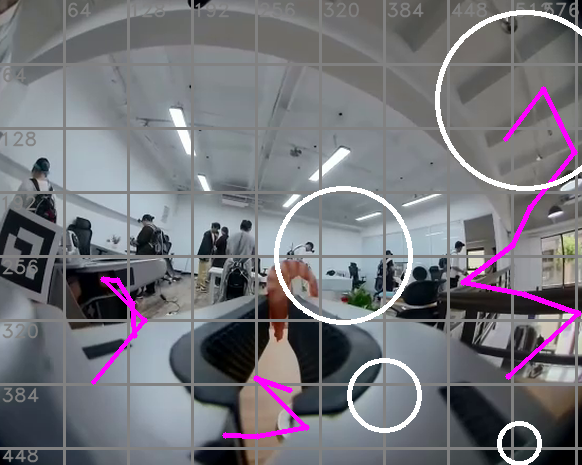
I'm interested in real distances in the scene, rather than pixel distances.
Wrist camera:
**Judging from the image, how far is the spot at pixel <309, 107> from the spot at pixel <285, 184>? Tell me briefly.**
I'd say 3.13 m.

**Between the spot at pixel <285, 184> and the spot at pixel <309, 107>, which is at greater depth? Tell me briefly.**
The spot at pixel <285, 184> is deeper.

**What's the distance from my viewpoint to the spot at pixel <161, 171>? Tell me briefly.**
Depth: 3.73 m.

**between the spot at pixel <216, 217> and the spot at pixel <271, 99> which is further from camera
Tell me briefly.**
My answer is the spot at pixel <216, 217>.

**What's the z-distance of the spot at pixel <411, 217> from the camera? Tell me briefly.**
Estimated at 5.00 m.

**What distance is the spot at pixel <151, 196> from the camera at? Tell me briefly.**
I'd say 3.56 m.

